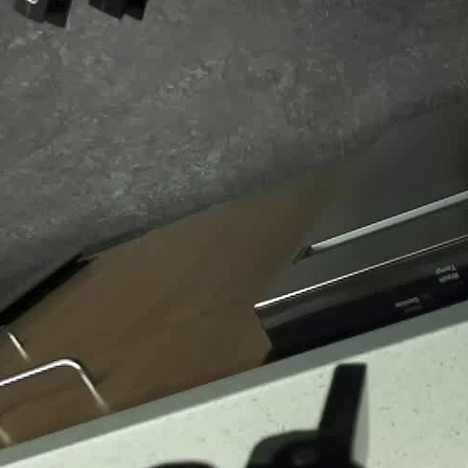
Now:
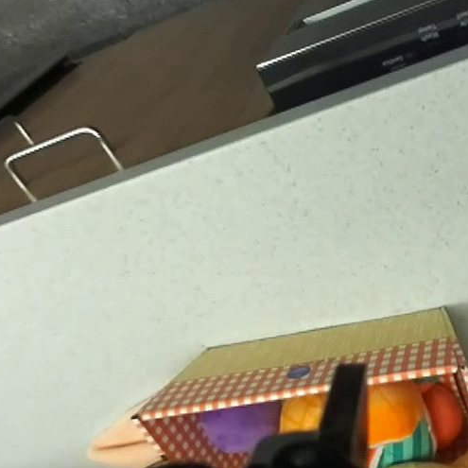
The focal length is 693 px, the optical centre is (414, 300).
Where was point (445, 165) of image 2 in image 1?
out of view
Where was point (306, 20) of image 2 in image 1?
[315, 246]
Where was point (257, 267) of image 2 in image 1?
out of view
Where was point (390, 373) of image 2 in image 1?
out of view
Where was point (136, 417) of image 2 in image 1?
out of view
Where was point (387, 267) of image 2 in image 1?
out of view
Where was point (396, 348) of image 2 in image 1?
out of view
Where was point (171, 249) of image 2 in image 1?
out of view
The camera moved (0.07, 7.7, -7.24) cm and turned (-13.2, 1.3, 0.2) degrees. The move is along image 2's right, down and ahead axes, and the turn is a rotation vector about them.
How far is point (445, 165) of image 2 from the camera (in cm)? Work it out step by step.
In image 1: out of view, so can't triangulate
Depth by eye ≈ 50.6 cm
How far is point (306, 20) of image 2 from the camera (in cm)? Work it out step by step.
In image 1: (315, 246)
Lens distortion: small
With the camera's turn undone = (315, 246) rotated by (13.2, -1.3, -0.2) degrees = (293, 79)
Shift in y = 79 - 20 = 59 px
Pixels from centre = 79 - 300 = -221 px
Depth = (focal length · move down - pixels from centre · move ahead) / shift = (693 · 7.7 - (-221) · (-7.24)) / 59 = (5336.1 - 1600.04) / 59 = 3736.06 / 59 = 63.3 cm
